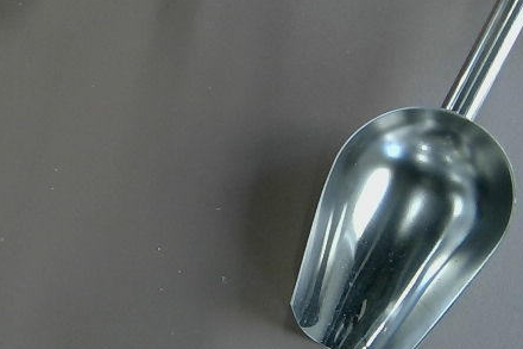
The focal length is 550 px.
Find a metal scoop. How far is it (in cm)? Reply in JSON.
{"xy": [417, 199], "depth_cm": 31.4}
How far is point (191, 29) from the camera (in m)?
0.36
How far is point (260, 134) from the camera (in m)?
0.35
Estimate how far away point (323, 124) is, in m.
0.34
